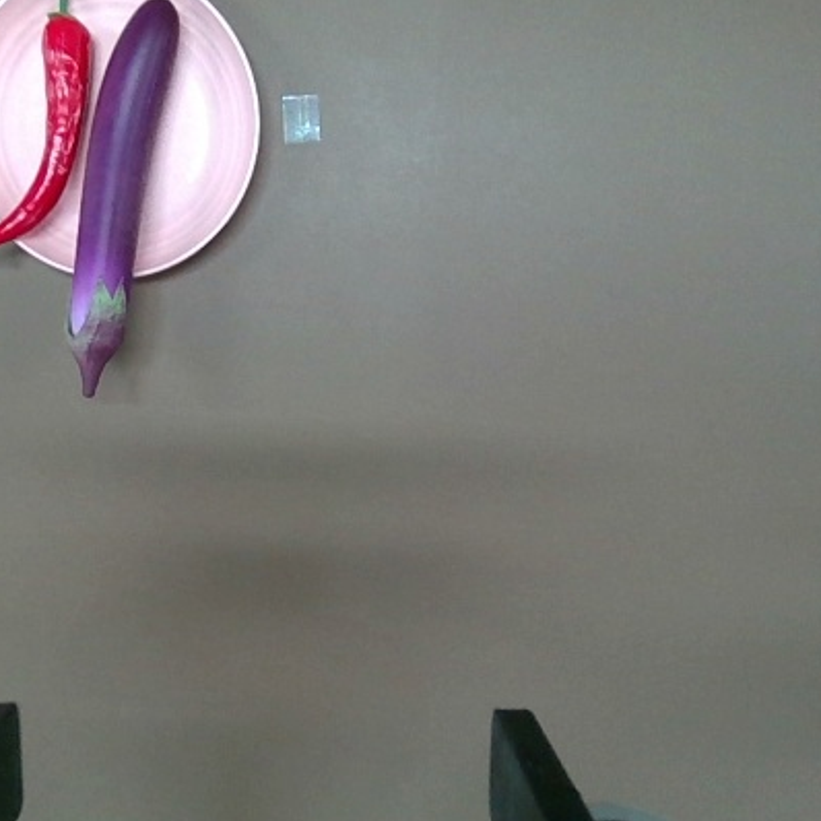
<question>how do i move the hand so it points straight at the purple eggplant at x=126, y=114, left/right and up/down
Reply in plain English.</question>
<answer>Slide 0.103 m to the left and 0.222 m up.</answer>
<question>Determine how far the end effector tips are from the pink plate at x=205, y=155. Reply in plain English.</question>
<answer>Estimated at 0.438 m.</answer>
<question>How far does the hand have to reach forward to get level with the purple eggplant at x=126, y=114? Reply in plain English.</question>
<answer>It's 0.348 m.</answer>
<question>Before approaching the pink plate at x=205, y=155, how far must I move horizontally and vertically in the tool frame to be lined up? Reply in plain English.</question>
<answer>The sideways and vertical offset from the gripper's axis to the pink plate at x=205, y=155 is 0.059 m to the left and 0.205 m up.</answer>
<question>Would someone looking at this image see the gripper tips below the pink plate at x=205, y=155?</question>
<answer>Yes.</answer>
